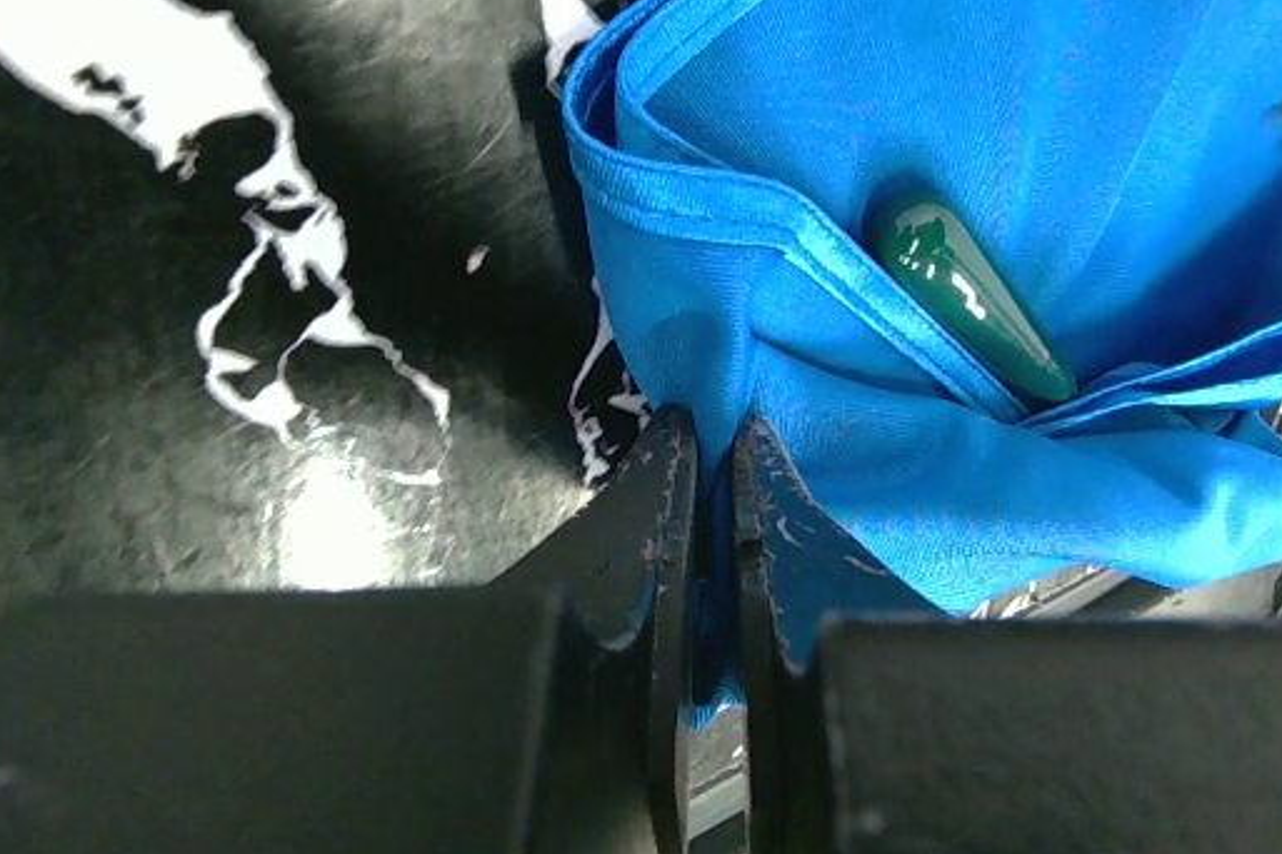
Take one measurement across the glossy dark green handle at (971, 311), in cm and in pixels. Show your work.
Actual span: about 1.2 cm
Edges: (952, 331), (1000, 283)
Span in pixels = sqrt((1000 - 952)^2 + (331 - 283)^2) = 68 px
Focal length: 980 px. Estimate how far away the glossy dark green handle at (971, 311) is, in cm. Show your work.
Distance = focal length * actual span / span in pixels = 980 * 1.2 / 68 = 17.3 cm
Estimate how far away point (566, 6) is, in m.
0.112
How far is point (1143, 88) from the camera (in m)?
0.186
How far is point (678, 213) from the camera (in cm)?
11.8
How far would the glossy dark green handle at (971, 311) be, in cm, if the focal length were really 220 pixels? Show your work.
Distance = focal length * actual span / span in pixels = 220 * 1.2 / 68 = 3.9 cm
